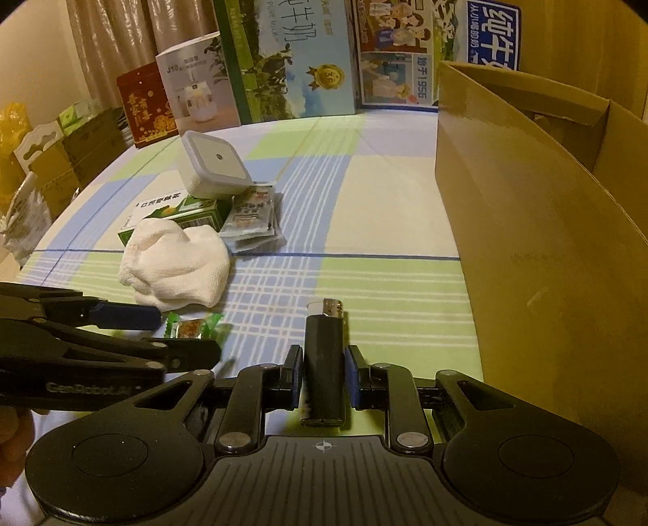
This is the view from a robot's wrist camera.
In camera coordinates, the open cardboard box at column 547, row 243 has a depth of 0.083 m.
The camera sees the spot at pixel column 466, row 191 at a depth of 0.181 m.
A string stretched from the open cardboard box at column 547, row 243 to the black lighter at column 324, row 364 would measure 0.108 m.
